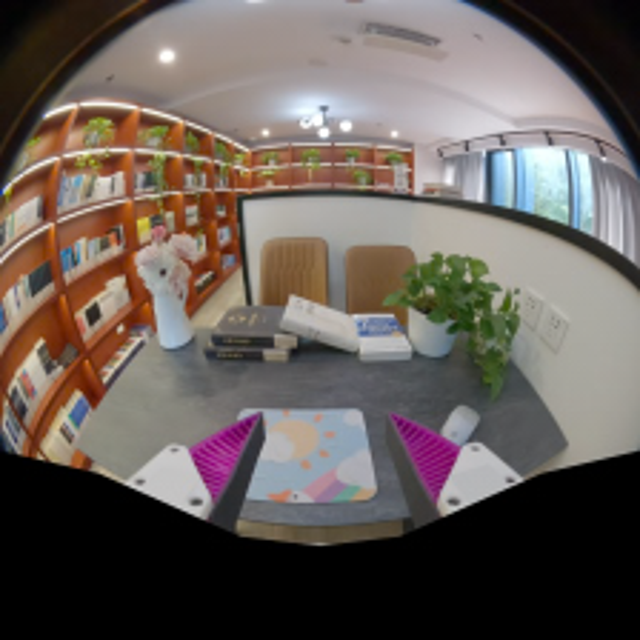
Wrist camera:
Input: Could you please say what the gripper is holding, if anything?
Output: It isn't holding anything.
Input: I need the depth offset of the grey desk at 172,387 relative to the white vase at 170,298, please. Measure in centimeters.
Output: About -10.0 cm
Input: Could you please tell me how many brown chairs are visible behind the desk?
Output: There are two brown chairs visible behind the desk.
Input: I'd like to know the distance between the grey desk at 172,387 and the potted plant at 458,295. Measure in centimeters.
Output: About 70.3 cm
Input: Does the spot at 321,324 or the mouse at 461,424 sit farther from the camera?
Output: The spot at 321,324
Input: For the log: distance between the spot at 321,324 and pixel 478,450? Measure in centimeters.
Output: About 57.4 cm
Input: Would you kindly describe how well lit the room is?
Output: The room is brightly lit, with ceiling lights on and daylight at the window.
